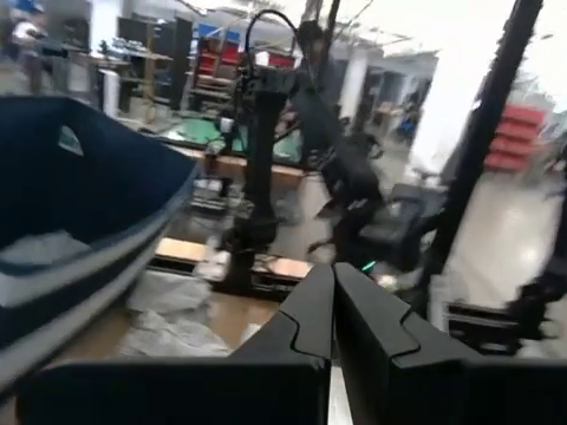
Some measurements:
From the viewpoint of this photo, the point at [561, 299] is 0.782 metres away.
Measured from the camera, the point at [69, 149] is 0.657 metres away.
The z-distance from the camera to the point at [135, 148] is 0.653 metres.
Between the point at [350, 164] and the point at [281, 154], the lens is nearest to the point at [350, 164].
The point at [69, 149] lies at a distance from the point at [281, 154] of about 1.316 metres.
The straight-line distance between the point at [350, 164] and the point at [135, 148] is 0.368 metres.
